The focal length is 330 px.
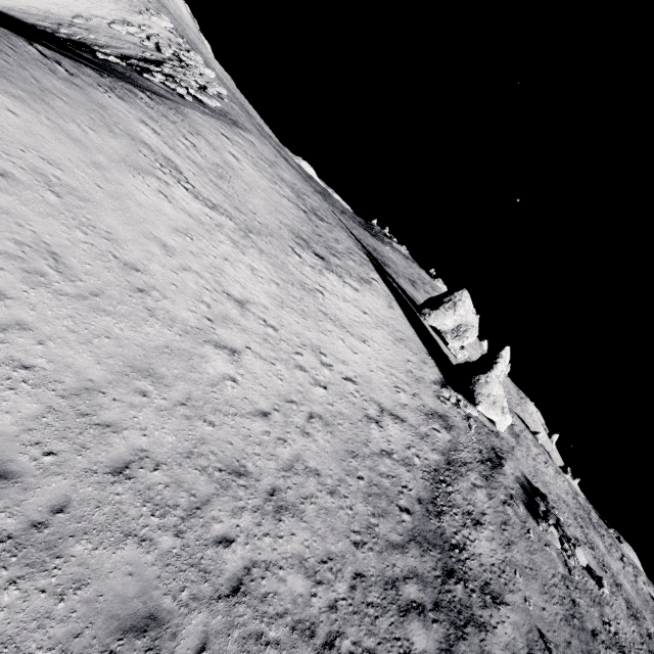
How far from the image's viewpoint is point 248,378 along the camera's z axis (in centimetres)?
1302

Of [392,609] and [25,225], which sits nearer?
[25,225]

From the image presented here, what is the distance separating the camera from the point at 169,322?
37.8 feet

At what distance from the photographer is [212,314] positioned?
13.5 m

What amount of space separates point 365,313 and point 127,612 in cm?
2306

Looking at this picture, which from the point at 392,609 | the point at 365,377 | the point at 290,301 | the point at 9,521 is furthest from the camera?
the point at 365,377

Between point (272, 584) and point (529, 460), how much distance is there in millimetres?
32758

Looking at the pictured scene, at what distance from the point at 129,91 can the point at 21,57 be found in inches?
250

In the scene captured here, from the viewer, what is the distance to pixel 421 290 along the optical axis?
7812cm

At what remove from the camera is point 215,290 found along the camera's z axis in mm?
14430

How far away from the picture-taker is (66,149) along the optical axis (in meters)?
11.7

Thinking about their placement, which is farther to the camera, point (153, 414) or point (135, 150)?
point (135, 150)

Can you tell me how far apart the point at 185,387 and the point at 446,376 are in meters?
26.2

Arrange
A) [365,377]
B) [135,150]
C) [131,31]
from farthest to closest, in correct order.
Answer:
[131,31] > [365,377] > [135,150]

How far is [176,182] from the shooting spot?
54.0 feet

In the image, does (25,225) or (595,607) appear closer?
(25,225)

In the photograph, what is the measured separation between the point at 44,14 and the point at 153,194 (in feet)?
136

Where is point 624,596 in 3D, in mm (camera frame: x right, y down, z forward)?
(22133, 20007, 24297)

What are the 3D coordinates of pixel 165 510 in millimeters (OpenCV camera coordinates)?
(-3928, 4448, 7930)

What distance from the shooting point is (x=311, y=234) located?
28.6 m

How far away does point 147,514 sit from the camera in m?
7.57

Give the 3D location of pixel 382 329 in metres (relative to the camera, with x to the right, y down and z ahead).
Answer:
(4.73, 0.22, 27.77)

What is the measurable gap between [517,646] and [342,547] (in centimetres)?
1009
